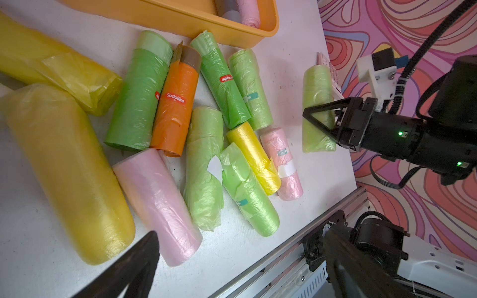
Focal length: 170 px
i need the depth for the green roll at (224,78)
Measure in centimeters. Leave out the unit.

27.1

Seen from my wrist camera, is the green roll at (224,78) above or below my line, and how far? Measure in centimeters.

up: 5.8

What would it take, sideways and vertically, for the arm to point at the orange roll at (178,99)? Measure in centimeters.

left: 8.1, then up: 4.0

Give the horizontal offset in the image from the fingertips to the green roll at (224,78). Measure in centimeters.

left: 2.4

